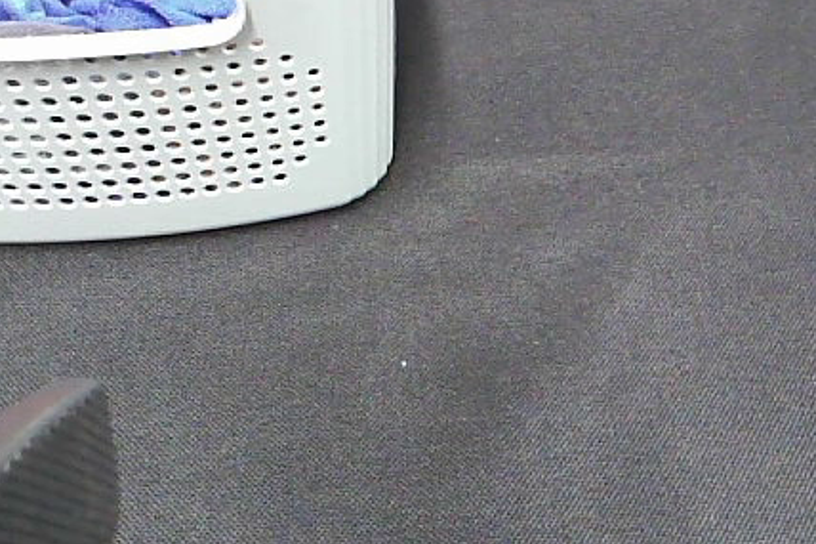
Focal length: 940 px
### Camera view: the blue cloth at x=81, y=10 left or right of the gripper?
Left, no doubt.

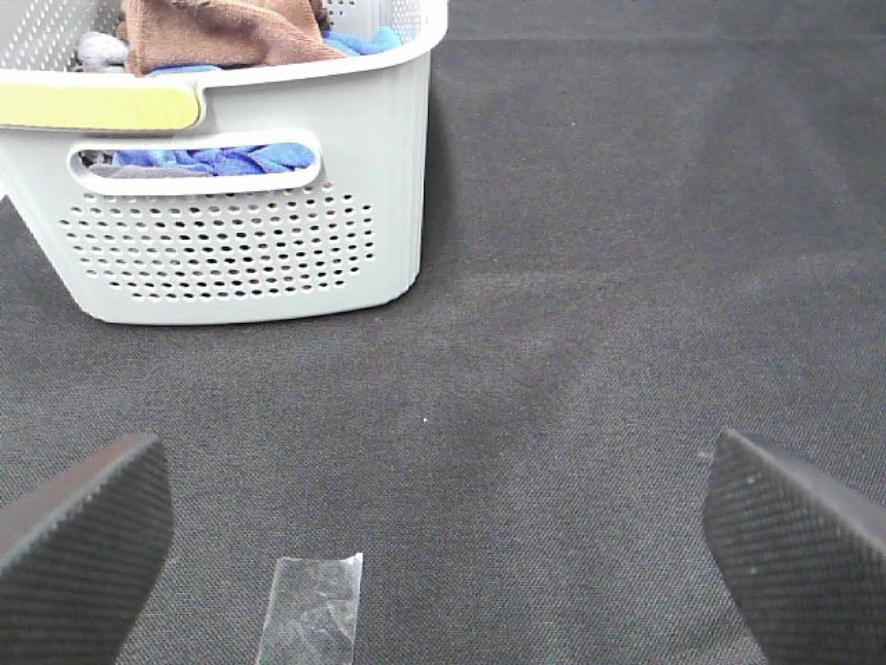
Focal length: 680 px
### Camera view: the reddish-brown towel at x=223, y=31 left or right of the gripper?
Left, no doubt.

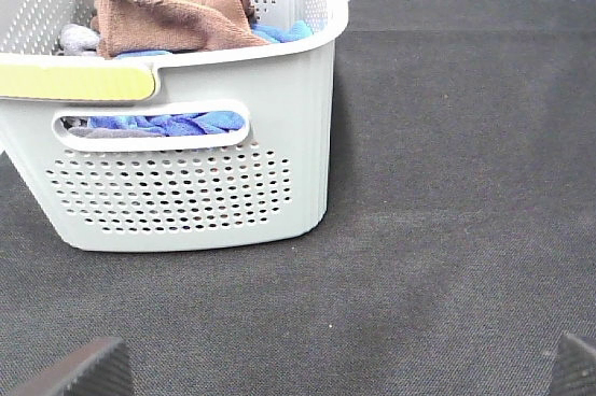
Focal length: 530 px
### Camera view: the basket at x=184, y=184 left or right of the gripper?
Left, no doubt.

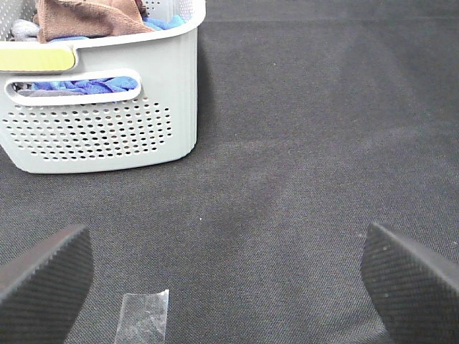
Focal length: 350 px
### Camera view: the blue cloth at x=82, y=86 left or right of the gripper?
Left, no doubt.

